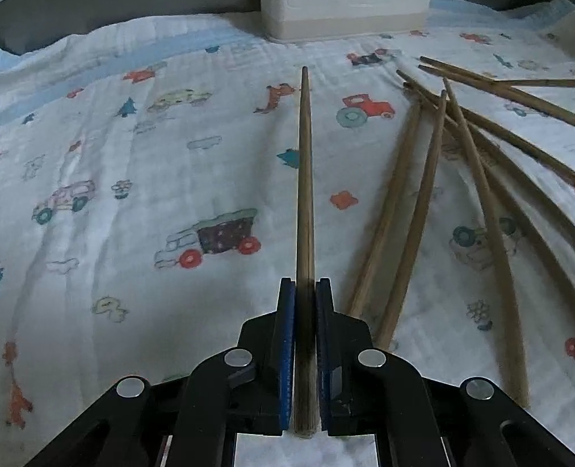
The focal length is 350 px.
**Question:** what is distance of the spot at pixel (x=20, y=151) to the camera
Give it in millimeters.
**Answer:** 228 millimeters, roughly.

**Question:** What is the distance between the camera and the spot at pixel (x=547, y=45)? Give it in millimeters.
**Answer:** 338 millimeters from the camera.

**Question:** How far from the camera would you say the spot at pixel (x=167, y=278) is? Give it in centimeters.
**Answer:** The camera is 16.5 centimeters from the spot at pixel (x=167, y=278).

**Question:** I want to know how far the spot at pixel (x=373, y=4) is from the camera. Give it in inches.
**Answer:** 11.4 inches, roughly.

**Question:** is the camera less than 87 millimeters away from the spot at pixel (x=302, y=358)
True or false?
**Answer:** False

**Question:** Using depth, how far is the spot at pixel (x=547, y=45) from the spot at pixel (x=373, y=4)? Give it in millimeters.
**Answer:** It's about 287 millimeters.

